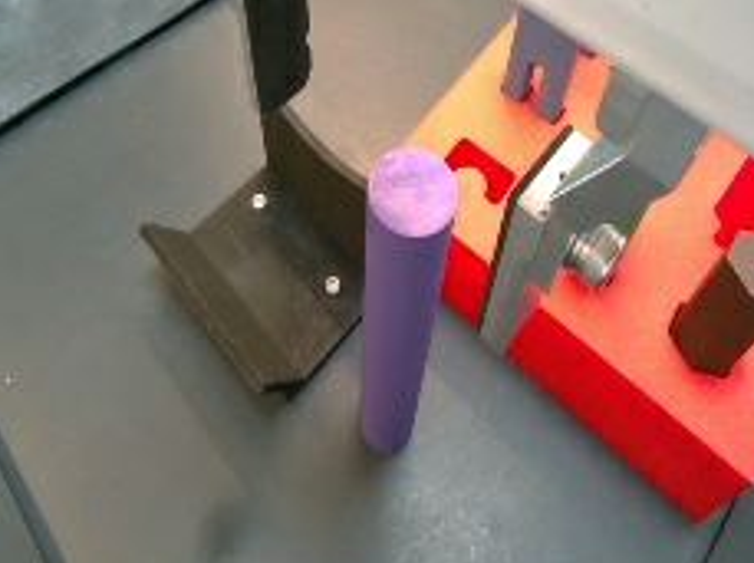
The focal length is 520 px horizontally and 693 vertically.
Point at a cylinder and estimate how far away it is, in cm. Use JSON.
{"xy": [413, 195], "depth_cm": 17.9}
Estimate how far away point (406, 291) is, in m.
0.192
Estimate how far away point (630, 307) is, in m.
0.279
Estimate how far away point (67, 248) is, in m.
0.356
